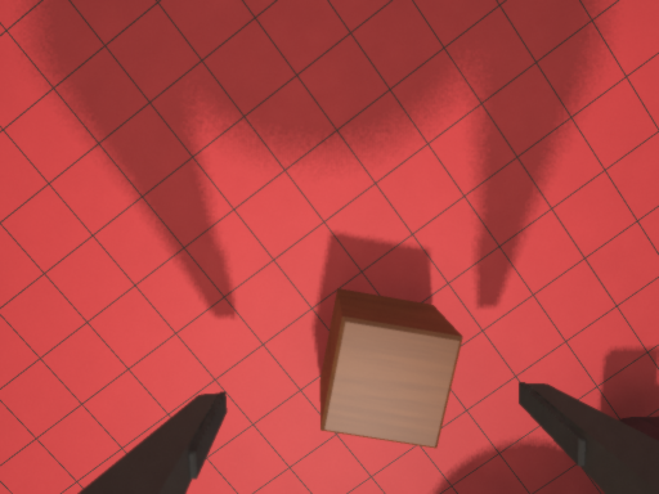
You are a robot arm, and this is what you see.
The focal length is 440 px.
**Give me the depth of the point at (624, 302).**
12.6 cm

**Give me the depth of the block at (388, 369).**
9.8 cm

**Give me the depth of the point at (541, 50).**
11.5 cm

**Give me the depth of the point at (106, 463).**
12.9 cm

